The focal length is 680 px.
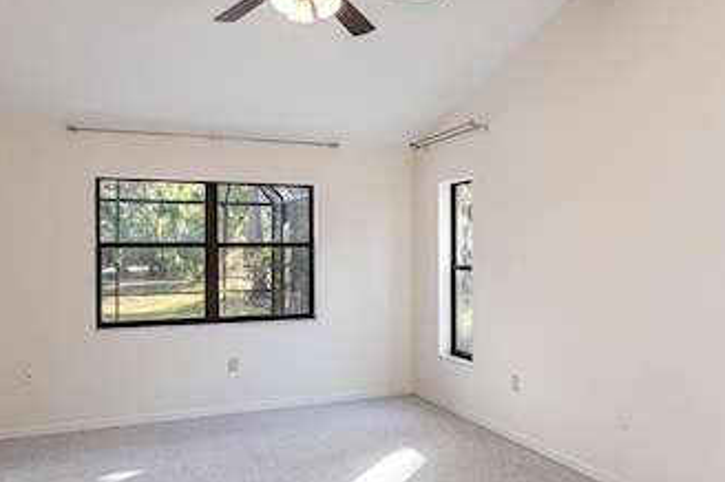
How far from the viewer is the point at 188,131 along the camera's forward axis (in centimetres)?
577

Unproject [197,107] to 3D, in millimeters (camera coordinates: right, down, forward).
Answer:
(-1226, -1005, 5410)

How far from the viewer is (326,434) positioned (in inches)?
200

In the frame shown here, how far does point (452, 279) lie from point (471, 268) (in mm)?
444

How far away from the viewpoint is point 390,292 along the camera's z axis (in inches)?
252

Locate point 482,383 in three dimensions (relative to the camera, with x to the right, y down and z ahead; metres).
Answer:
(0.96, 1.13, 5.20)

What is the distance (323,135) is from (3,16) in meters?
2.58

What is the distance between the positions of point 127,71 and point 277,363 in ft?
8.67

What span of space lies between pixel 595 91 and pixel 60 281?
4180mm

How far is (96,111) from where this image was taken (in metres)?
5.37

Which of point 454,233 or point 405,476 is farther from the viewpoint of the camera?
point 454,233

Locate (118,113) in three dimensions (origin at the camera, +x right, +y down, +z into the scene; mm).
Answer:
(-1816, -945, 5435)

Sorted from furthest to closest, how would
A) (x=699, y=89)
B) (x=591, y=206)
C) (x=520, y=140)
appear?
(x=520, y=140)
(x=591, y=206)
(x=699, y=89)

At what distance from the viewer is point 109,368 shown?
5.58 metres

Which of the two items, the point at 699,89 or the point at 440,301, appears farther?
the point at 440,301

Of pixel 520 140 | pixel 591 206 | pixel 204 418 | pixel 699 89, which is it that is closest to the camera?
pixel 699 89

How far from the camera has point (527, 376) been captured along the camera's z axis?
4.62 meters

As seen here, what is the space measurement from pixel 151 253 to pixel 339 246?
1.58m

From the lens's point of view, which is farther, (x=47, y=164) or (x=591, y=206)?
(x=47, y=164)

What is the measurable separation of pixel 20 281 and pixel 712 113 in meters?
4.90

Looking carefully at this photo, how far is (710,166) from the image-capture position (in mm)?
3162

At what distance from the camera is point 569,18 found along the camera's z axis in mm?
4244

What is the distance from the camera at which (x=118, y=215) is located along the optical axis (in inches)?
225
